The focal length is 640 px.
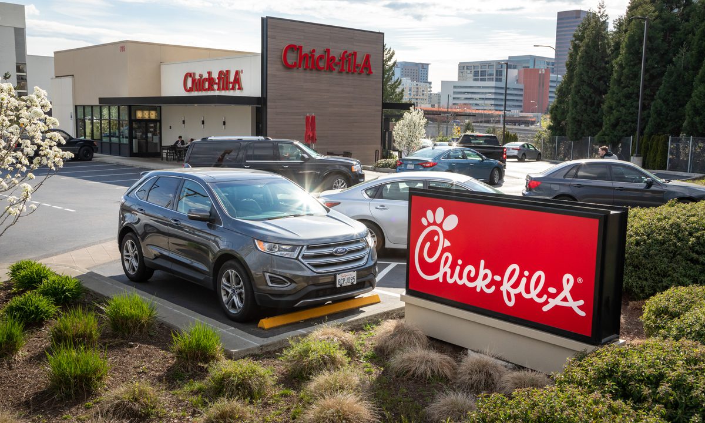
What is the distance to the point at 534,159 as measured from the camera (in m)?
46.1

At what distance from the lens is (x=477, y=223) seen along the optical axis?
603cm

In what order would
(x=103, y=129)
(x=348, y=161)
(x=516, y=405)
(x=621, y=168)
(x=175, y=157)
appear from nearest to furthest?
(x=516, y=405) < (x=621, y=168) < (x=348, y=161) < (x=175, y=157) < (x=103, y=129)

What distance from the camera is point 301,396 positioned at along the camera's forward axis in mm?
5000

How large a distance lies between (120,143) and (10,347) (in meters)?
34.2

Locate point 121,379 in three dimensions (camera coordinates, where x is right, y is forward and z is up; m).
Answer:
(-1.95, 5.37, -1.42)

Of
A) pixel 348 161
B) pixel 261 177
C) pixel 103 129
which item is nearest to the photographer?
pixel 261 177

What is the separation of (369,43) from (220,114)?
875cm

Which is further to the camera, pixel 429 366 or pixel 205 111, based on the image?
pixel 205 111

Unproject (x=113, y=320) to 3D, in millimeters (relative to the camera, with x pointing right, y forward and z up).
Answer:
(-2385, 6352, -1088)

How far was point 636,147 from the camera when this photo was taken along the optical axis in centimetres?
3388

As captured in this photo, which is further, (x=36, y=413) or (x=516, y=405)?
(x=36, y=413)

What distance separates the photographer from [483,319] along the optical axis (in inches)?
235

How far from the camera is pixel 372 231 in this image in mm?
11094

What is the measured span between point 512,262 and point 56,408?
396cm

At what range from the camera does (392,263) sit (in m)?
10.8

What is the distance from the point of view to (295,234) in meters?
7.26

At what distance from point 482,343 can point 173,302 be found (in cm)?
418

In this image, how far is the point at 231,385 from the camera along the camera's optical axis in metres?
5.03

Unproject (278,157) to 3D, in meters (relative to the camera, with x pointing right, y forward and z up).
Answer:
(-2.18, 18.80, 1.59)

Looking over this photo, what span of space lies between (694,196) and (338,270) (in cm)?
1017

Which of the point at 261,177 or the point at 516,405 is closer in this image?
the point at 516,405

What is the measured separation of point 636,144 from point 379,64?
1445 cm
